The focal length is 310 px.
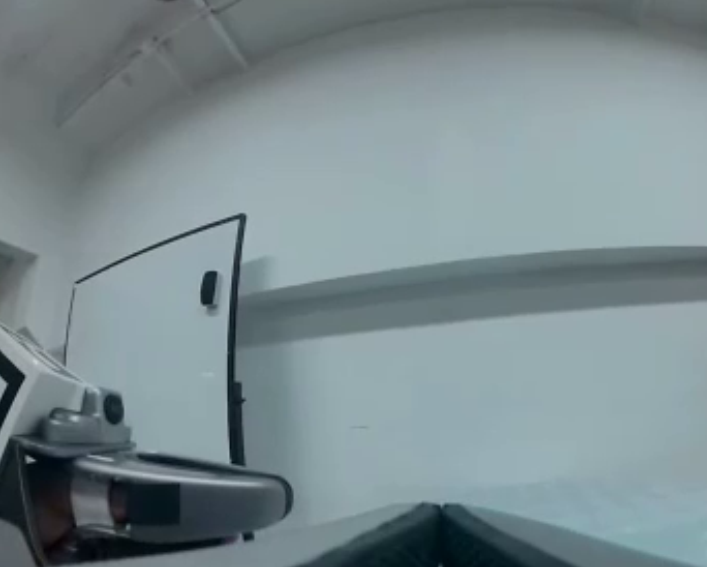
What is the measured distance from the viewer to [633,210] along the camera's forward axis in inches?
31.74

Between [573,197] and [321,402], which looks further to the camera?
[321,402]

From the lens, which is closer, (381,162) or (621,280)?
(621,280)

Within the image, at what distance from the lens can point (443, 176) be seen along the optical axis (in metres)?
1.10

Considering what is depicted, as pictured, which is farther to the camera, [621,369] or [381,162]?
[381,162]

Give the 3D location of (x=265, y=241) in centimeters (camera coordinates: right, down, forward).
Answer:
(-34.6, -16.9, 128.2)

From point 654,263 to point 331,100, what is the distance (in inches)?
61.95

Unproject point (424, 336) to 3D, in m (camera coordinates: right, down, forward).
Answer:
(0.249, 0.184, 1.078)

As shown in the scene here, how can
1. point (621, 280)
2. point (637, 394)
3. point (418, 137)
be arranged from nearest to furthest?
point (637, 394) → point (621, 280) → point (418, 137)

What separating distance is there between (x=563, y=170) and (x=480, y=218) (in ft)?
1.22

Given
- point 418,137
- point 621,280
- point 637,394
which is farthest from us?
point 418,137

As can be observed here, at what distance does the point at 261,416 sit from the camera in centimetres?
121.1

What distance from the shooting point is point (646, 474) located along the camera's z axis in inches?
24.01

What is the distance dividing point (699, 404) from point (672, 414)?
0.13 metres

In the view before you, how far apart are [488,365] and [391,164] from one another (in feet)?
2.73

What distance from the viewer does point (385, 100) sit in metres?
1.36

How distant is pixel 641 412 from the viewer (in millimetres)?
695

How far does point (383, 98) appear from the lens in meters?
1.37

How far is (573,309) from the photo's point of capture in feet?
3.00

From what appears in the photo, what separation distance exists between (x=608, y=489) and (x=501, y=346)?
57.8 centimetres

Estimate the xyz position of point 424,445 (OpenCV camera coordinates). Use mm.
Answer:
(224, 550, 947)

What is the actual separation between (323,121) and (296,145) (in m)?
0.17

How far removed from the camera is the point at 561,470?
741 millimetres
